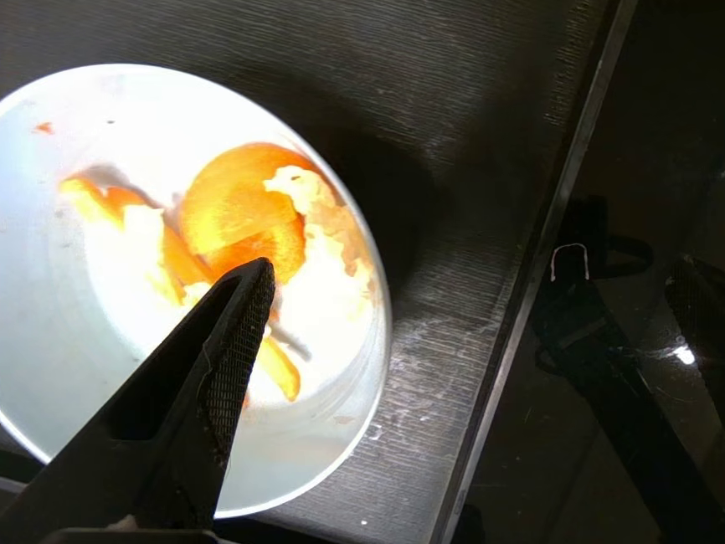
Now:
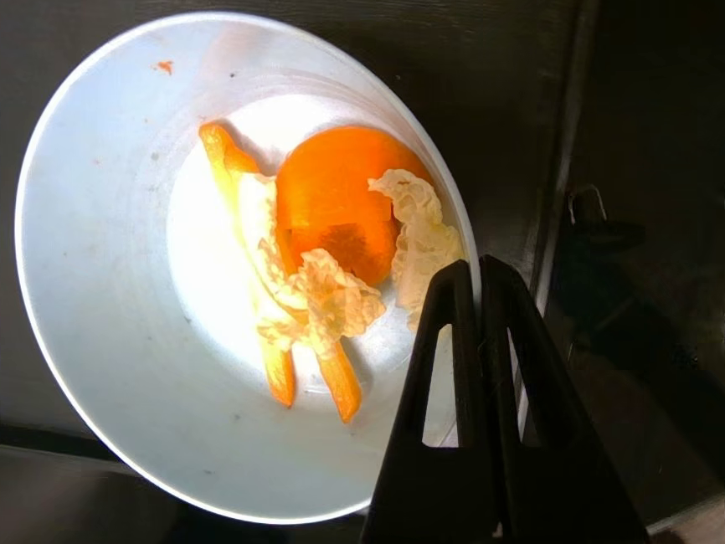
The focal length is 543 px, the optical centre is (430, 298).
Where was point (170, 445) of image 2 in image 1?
hidden
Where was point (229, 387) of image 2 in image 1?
hidden
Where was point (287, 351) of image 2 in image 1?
hidden
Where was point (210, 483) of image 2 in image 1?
out of view
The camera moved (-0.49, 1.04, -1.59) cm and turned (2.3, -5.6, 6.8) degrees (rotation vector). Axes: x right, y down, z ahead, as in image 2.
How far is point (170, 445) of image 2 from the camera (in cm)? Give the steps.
Match in image 1: hidden, so can't triangulate
Estimated depth ≈ 15.3 cm
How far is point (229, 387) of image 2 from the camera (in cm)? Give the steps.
Match in image 1: hidden, so can't triangulate
Estimated depth ≈ 17.6 cm
